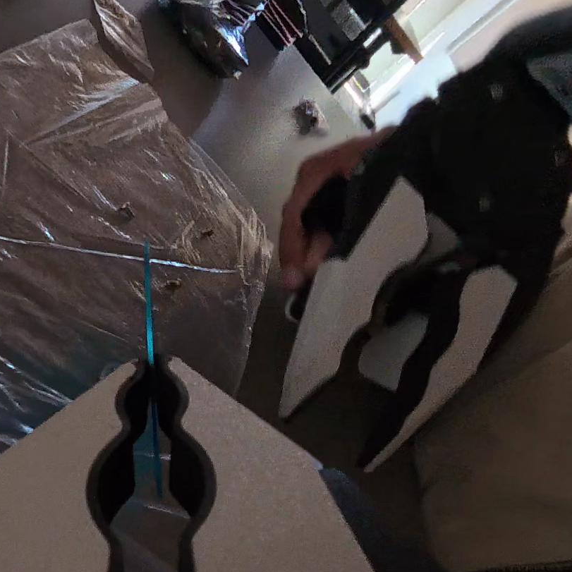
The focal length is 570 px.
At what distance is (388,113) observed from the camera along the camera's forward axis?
18.635 ft

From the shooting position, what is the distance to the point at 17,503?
76 mm

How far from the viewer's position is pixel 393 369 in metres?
0.281

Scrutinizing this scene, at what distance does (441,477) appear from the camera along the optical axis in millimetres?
364

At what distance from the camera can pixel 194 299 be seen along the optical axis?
0.282m
